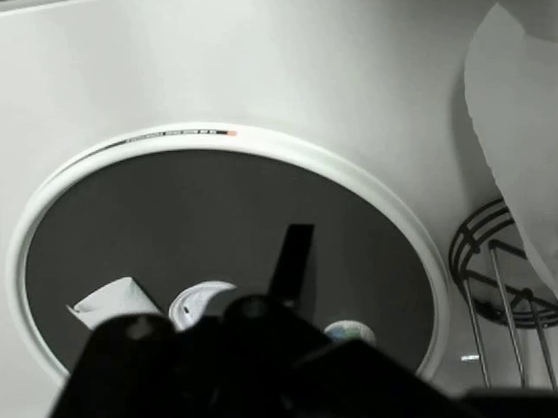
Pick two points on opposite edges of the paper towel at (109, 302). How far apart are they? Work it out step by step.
Actual span ≈ 8.2 cm
Edges: (70, 311), (146, 294)
Span in the image = √((146 − 70)² + (311 − 294)²) = 78 px
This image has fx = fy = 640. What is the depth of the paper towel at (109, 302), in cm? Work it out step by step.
Depth = focal length × actual span ÷ span in the image = 640 × 8.2 ÷ 78 = 67.3 cm
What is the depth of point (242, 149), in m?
0.546
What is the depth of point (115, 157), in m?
0.555
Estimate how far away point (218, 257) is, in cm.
62.2
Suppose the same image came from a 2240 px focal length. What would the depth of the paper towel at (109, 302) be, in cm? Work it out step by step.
Depth = focal length × actual span ÷ span in the image = 2240 × 8.2 ÷ 78 = 235.5 cm
